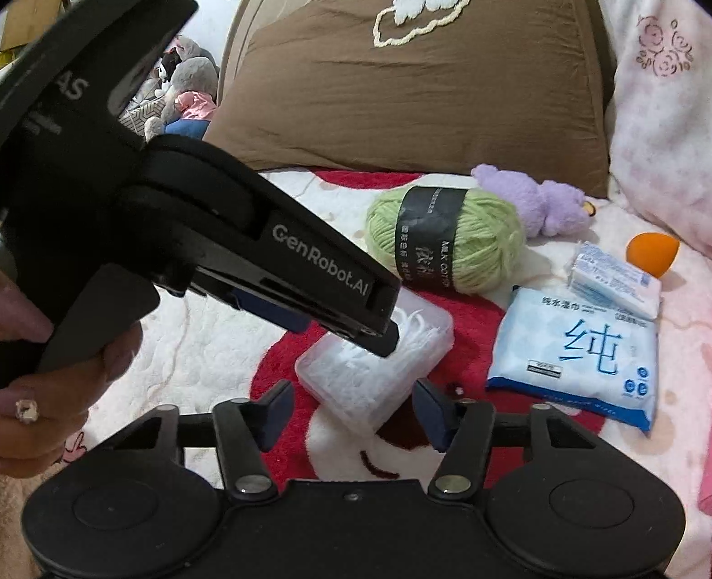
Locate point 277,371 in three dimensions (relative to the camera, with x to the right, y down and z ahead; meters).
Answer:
(-0.054, 0.056, 0.223)

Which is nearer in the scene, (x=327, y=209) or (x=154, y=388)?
(x=154, y=388)

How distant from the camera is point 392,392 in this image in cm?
17.6

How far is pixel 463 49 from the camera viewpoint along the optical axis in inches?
10.88

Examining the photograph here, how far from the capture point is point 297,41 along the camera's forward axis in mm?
435

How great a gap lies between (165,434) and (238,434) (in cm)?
1.9

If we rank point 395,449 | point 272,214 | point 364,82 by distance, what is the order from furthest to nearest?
point 364,82, point 395,449, point 272,214

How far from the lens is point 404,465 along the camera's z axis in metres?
0.164

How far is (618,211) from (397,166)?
255 millimetres

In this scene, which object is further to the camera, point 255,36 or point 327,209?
point 255,36

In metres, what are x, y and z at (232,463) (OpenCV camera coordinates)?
(-0.026, 0.036, 0.060)

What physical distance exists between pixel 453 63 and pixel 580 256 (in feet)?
0.776

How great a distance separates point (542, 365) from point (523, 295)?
5.5cm

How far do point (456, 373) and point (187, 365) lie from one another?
0.202 metres

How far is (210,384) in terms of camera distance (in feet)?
0.736

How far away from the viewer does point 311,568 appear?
3.6cm

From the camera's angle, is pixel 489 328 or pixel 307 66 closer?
pixel 489 328

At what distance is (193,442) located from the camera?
0.081 meters

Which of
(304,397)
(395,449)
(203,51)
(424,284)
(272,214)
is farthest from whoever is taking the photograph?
(203,51)

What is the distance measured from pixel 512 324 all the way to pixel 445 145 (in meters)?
0.225

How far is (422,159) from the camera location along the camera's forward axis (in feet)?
1.172

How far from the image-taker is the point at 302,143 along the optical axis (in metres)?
0.416

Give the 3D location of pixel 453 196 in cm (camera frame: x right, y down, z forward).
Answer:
(6.6, -6.4, 21.9)
